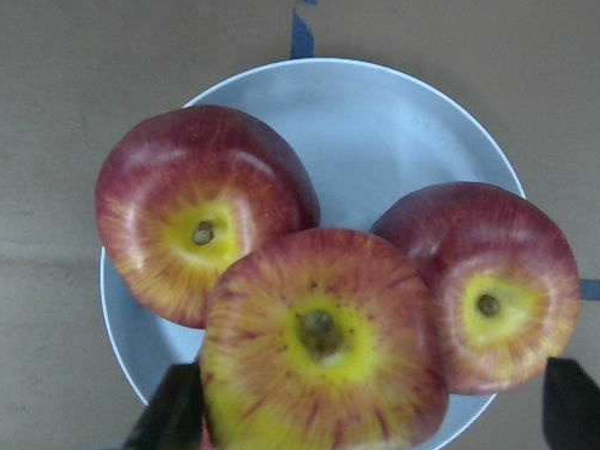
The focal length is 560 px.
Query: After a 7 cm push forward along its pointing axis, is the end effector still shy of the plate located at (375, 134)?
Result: yep
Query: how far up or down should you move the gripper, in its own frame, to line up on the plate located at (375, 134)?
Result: 6.6 cm up
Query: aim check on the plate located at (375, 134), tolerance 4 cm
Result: nope
